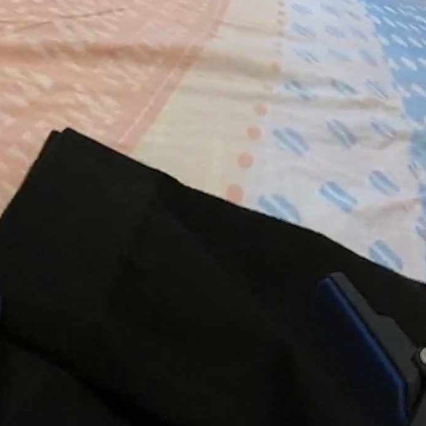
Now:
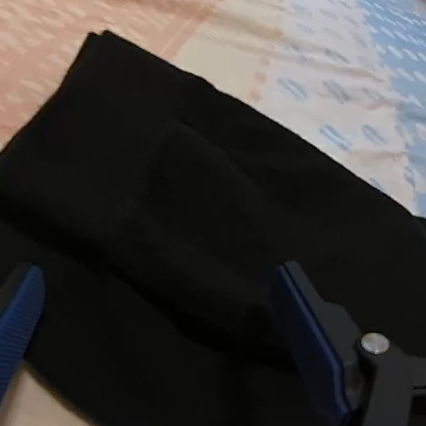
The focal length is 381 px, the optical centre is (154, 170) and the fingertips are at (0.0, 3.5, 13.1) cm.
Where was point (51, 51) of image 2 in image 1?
[10, 143]
